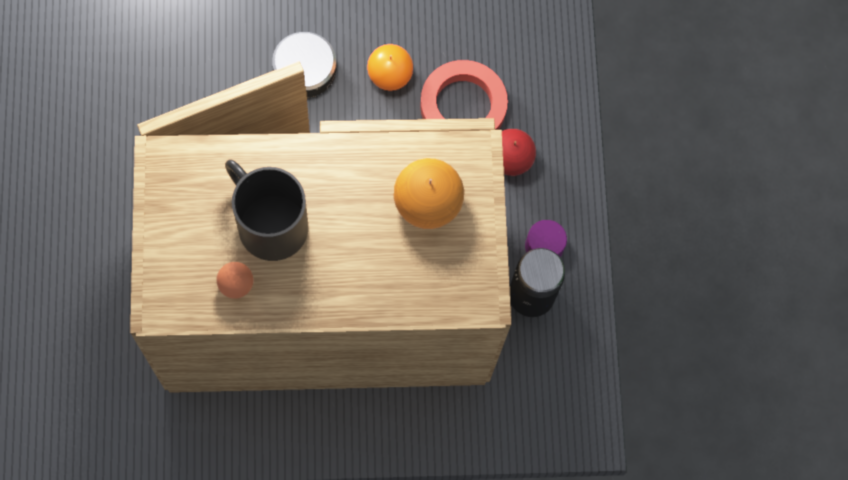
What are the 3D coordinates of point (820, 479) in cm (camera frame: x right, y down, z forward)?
(72.8, 44.0, 285.2)

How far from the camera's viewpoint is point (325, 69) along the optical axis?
2.07 m

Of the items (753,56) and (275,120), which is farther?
(753,56)

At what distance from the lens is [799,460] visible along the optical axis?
2861 millimetres

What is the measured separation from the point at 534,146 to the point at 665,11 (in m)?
1.18

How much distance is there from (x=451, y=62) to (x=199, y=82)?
341 millimetres

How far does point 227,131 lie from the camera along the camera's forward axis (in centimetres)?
184.6

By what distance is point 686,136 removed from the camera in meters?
3.04

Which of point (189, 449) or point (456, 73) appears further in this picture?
point (456, 73)

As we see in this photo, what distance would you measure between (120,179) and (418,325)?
560 millimetres

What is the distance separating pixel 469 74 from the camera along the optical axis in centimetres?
208.9

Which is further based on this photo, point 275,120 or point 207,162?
point 275,120

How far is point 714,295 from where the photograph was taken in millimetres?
2948

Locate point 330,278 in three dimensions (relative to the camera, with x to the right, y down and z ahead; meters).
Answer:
(-0.103, 0.042, 1.707)

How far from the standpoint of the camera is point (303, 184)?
1737 mm

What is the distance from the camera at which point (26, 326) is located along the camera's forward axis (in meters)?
1.99

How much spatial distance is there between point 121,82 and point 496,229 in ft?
2.10
